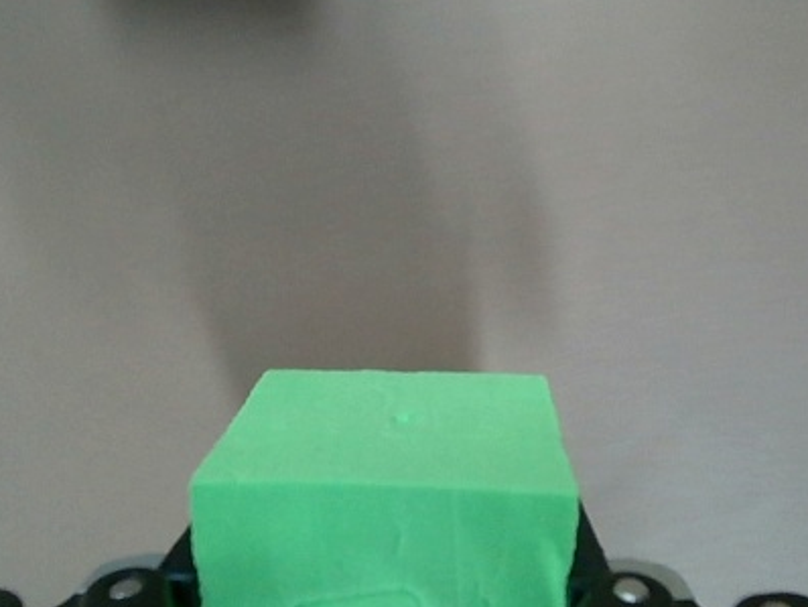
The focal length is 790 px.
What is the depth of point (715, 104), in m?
0.214
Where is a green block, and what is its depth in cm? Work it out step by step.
Location: (384, 516)
Edge pixels: (193, 548), (573, 548)
Span in the image = 573 - 193 = 380 px
Physical span ≈ 5.7 cm
Depth = focal length · physical span / span in the image = 790 · 5.7 / 380 = 11.8 cm
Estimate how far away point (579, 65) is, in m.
0.215
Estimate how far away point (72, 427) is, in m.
0.231
